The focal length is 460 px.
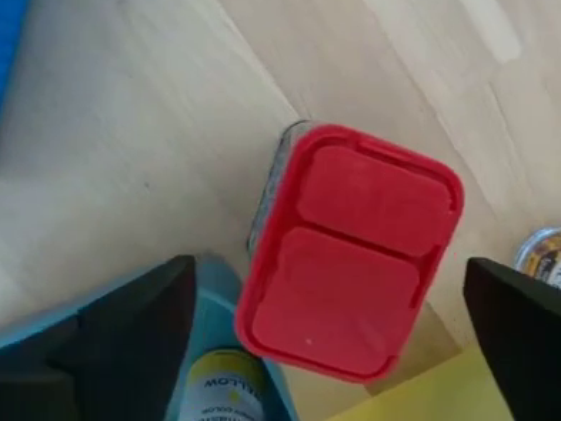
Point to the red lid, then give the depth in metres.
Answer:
(266, 251), 0.122 metres

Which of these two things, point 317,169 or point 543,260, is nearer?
point 317,169

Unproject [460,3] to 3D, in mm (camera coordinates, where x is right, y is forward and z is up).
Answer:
(73, 185, 85)

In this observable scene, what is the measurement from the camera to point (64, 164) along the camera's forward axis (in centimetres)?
19.4

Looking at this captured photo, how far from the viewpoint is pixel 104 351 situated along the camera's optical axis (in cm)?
6.6

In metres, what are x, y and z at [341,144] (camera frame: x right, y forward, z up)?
(0.015, 0.117, 0.017)

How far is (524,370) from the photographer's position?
0.08 meters

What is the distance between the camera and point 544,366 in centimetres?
7.8

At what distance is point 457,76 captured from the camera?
192mm

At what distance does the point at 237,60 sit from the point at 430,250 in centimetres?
11.2

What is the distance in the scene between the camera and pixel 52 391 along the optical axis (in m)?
0.06

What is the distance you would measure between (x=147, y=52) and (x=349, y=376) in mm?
143

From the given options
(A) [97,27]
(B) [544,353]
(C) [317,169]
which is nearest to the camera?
(B) [544,353]

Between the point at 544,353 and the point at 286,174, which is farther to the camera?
the point at 286,174

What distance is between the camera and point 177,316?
9.4 cm

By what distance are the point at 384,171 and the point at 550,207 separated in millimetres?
130

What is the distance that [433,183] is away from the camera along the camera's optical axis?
118 millimetres

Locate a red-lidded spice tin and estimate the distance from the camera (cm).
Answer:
(349, 247), 12.1 cm

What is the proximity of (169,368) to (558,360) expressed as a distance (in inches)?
2.75
